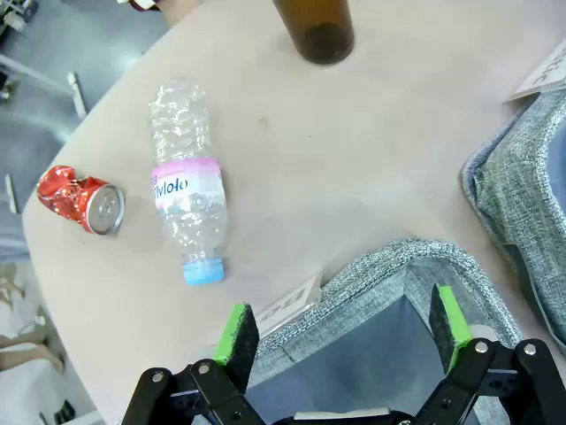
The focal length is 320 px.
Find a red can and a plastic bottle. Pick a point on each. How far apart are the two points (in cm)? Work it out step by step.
Red can: at (89, 201), depth ≈ 26.4 cm
Plastic bottle: at (187, 179), depth ≈ 22.8 cm
Gap across the image ≈ 11.3 cm
Depth gap = 26.4 - 22.8 = 3.6 cm
Distance = √(gap across the image² + depth gap²) = √(11.3² + 3.6²) = 11.9 cm
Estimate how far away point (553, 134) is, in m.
0.111
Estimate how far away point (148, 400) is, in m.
0.078
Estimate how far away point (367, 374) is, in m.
0.220
